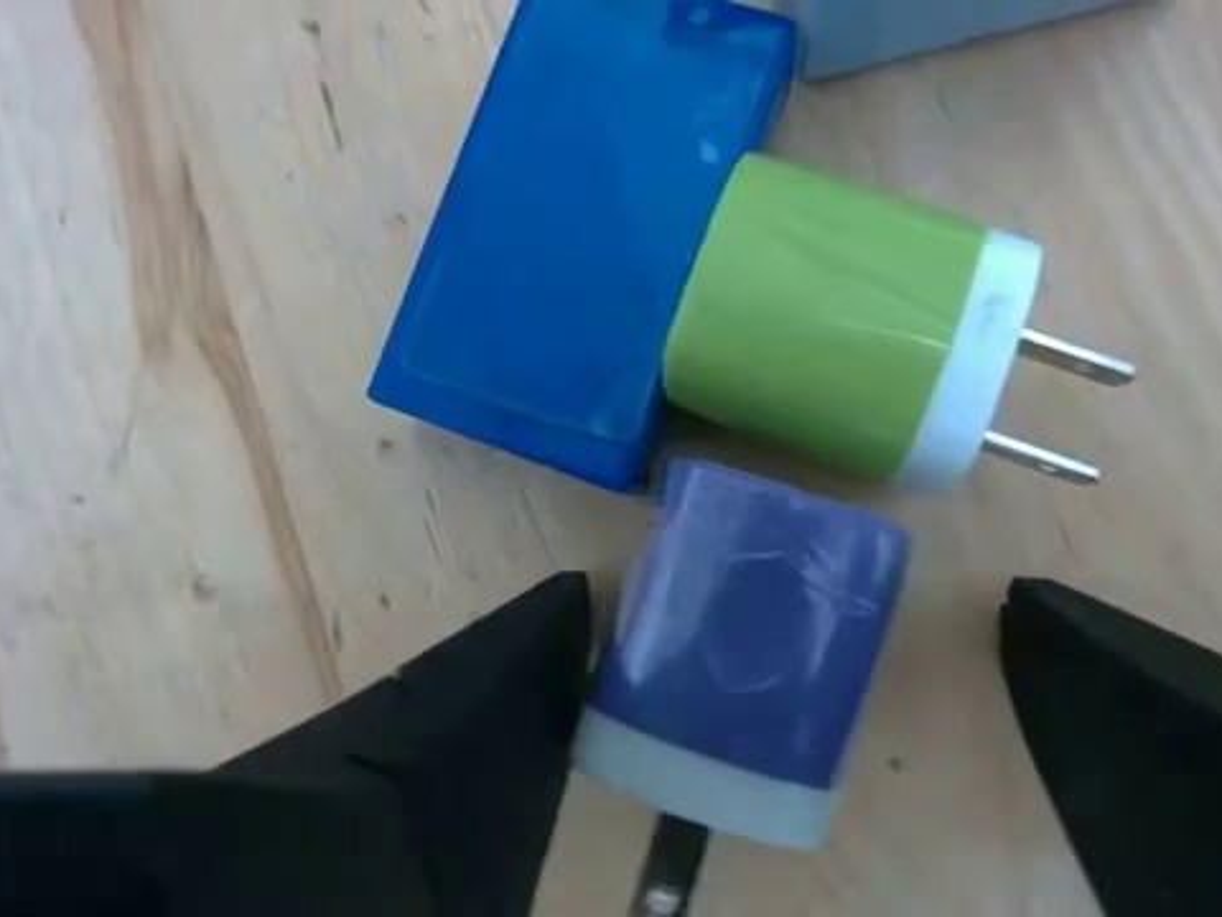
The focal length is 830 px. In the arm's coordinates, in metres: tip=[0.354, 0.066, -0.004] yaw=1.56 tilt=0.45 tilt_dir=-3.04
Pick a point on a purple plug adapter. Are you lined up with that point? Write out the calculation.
Purple plug adapter: at (747, 635)
Spot straight below the gripper: (790, 604)
Offset right in the picture ~ -0.005 m
Offset up in the picture ~ 0.000 m
Picture right, in the arm's axes = (cos(yaw), sin(yaw)) = (cos(1.56), sin(1.56)) = (0.011, 1.000)
Picture up, in the arm's axes = (-sin(yaw), cos(yaw)) = (-1.000, 0.011)
Move = offset right * picture right + offset up * picture up = -0.005 * (0.011, 1.000) + 0.000 * (-1.000, 0.011) = (0.000, -0.005) m
Target = tip + move = (0.354, 0.066) + (0.000, -0.005) = (0.354, 0.061) m
Length of the move = sqrt(0.000**2 + (-0.005)**2) = 0.005 m
Lined up (within 0.02 m)? 0.005 < 0.02, so yes
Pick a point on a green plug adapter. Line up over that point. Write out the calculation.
Green plug adapter: at (836, 322)
Spot straight below the gripper: (790, 604)
Offset right in the picture ~ 0.004 m
Offset up in the picture ~ 0.032 m
Picture right, in the arm's axes = (cos(yaw), sin(yaw)) = (cos(1.56), sin(1.56)) = (0.011, 1.000)
Picture up, in the arm's axes = (-sin(yaw), cos(yaw)) = (-1.000, 0.011)
Move = offset right * picture right + offset up * picture up = 0.004 * (0.011, 1.000) + 0.032 * (-1.000, 0.011) = (-0.032, 0.004) m
Target = tip + move = (0.354, 0.066) + (-0.032, 0.004) = (0.322, 0.070) m
Length of the move = sqrt((-0.032)**2 + 0.004**2) = 0.032 m
Lined up before the move (within 0.02 m)? 0.032 >= 0.02, so no
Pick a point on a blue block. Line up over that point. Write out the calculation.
Blue block: at (571, 243)
Spot straight below the gripper: (790, 604)
Offset right in the picture ~ -0.025 m
Offset up in the picture ~ 0.043 m
Picture right, in the arm's axes = (cos(yaw), sin(yaw)) = (cos(1.56), sin(1.56)) = (0.011, 1.000)
Picture up, in the arm's axes = (-sin(yaw), cos(yaw)) = (-1.000, 0.011)
Move = offset right * picture right + offset up * picture up = -0.025 * (0.011, 1.000) + 0.043 * (-1.000, 0.011) = (-0.043, -0.025) m
Target = tip + move = (0.354, 0.066) + (-0.043, -0.025) = (0.311, 0.041) m
Length of the move = sqrt((-0.043)**2 + (-0.025)**2) = 0.050 m
Lined up before the move (within 0.02 m)? 0.050 >= 0.02, so no
